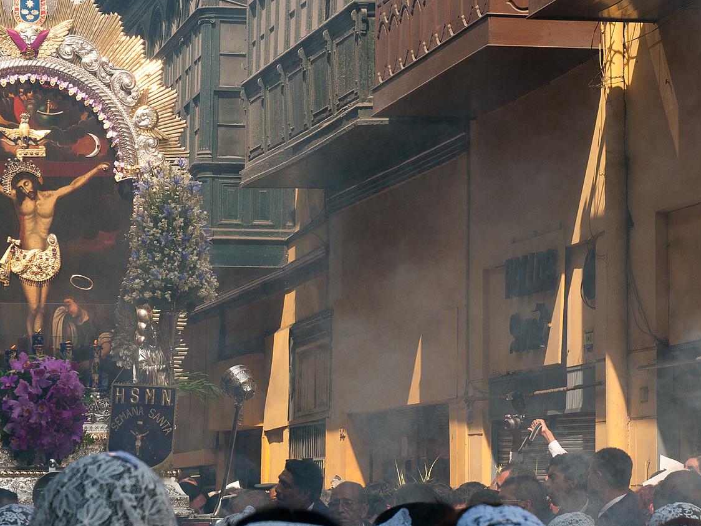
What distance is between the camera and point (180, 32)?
25114mm

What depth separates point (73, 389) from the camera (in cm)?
1346

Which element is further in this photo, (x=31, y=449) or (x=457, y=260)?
(x=457, y=260)

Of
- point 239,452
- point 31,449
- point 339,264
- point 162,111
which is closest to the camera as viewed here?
point 31,449

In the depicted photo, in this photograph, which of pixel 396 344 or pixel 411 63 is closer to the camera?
pixel 411 63

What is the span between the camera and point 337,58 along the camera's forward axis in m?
17.9

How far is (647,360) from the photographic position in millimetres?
13086

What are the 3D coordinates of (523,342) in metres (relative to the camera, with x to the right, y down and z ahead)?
(1.64, 0.76, 15.46)

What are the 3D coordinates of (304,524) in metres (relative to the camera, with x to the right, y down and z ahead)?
(-0.10, 0.55, 3.47)

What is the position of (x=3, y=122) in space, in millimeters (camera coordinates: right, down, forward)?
(-3580, -1449, 16850)

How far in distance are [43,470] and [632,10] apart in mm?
6289

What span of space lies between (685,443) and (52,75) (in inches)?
306

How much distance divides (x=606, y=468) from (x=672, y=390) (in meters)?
4.82

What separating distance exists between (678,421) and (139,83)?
23.5ft

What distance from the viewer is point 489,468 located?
15961 mm

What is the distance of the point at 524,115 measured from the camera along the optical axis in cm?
1552

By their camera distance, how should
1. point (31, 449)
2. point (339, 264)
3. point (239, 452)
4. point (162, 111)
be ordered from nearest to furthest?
point (31, 449)
point (162, 111)
point (339, 264)
point (239, 452)

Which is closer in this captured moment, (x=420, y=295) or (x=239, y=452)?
(x=420, y=295)

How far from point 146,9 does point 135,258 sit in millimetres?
12253

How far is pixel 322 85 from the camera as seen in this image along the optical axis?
1846 cm

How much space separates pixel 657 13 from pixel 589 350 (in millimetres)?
3007

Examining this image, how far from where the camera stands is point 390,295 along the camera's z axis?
19.2 m

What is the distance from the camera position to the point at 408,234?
18.7m
